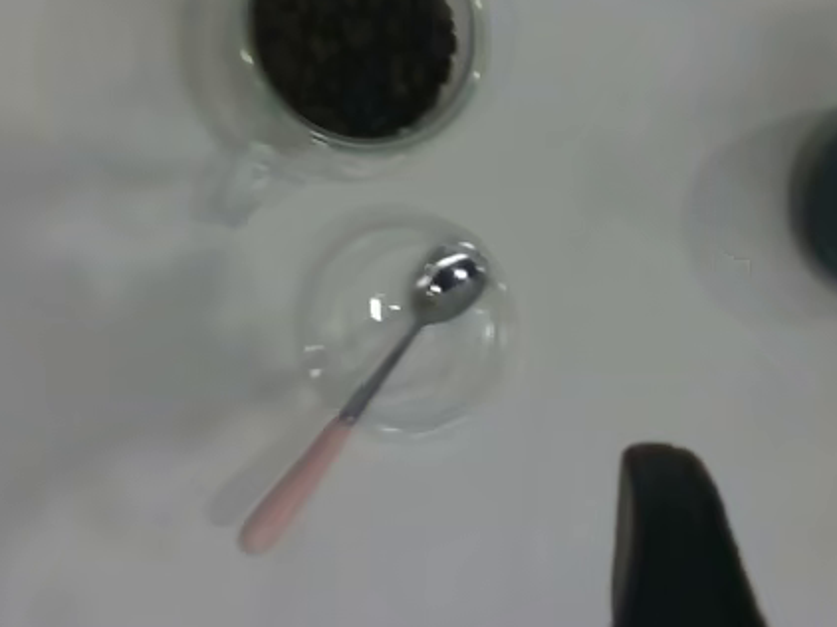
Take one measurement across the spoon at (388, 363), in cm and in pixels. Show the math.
Real span ≈ 15.3 cm
Edges: (247, 552), (475, 248)
Span in the image = √((475 − 247)² + (552 − 248)²) = 380 px
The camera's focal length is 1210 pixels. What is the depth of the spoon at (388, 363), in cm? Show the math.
Distance = focal length × real span ÷ span in the image = 1210 × 15.3 ÷ 380 = 48.7 cm
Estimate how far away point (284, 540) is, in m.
0.48
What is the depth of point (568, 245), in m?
0.52
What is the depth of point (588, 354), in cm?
52.0
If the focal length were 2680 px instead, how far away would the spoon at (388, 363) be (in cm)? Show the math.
Distance = focal length × real span ÷ span in the image = 2680 × 15.3 ÷ 380 = 107.9 cm
